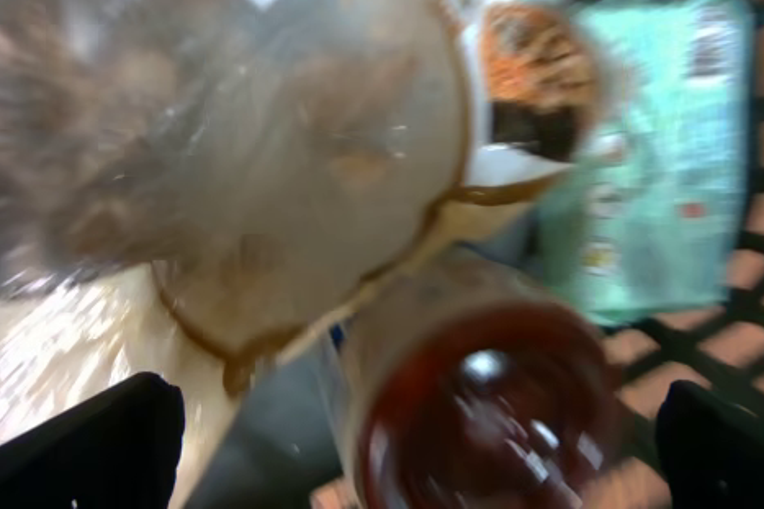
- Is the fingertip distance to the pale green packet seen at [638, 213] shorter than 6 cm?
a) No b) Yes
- a
